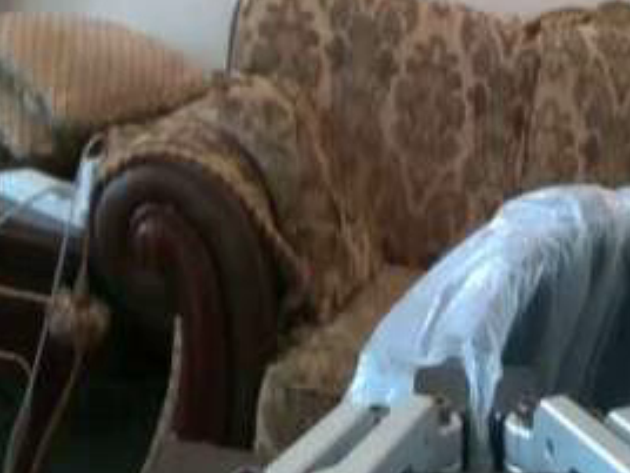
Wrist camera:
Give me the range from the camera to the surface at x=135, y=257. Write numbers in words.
One hundred thirty-three centimetres.

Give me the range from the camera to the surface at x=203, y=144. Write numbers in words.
One hundred thirty-eight centimetres.

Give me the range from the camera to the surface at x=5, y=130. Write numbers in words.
One hundred seventy-one centimetres.

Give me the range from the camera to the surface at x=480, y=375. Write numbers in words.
Eighteen centimetres.

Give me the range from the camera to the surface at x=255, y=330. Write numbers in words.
One hundred thirty-six centimetres.

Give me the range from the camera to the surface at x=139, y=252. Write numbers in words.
One hundred thirty-three centimetres.

